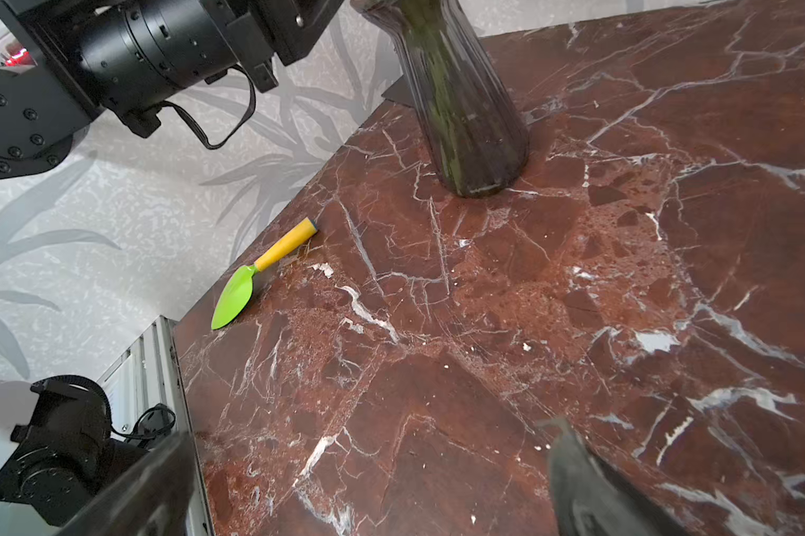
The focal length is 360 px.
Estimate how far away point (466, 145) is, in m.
0.352
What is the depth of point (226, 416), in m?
0.403
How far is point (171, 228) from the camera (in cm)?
62.3
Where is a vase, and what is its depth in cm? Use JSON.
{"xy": [470, 123], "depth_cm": 33.9}
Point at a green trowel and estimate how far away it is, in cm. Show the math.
Position in the image: (237, 290)
Endpoints: (212, 318), (307, 218)
Span in pixels = sqrt((307 - 212)**2 + (318 - 218)**2) = 138 px
Real span ~ 20.0 cm
Depth = focal length * real span / span in pixels = 360 * 20.0 / 138 = 52.2 cm
